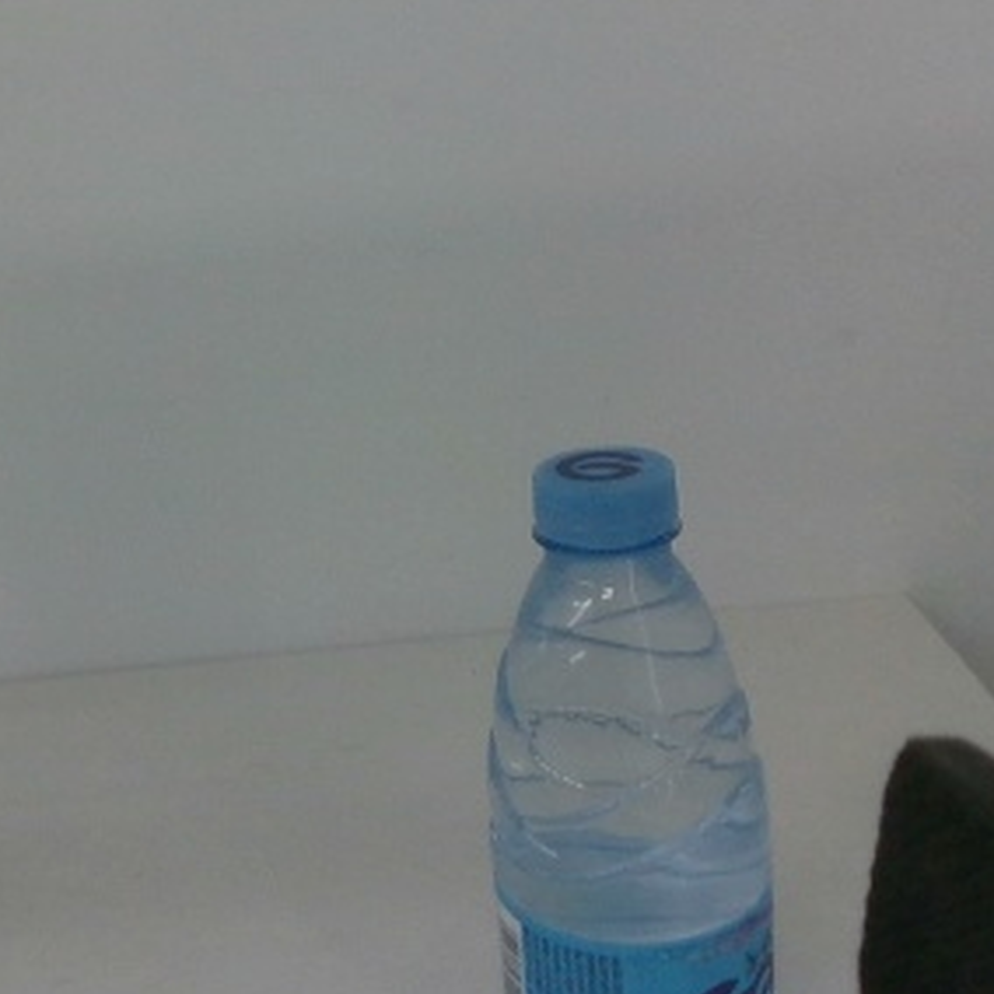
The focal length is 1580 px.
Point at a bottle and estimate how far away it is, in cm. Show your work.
Location: (624, 764)
Endpoints: (486, 768), (755, 752)
Size in pixels = √((755 − 486)² + (768 − 752)²) = 269 px
True size ≈ 6.2 cm
Distance = focal length × true size / size in pixels = 1580 × 6.2 / 269 = 36.4 cm
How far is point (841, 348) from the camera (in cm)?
62.4
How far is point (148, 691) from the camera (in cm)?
65.4
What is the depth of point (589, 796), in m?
0.351
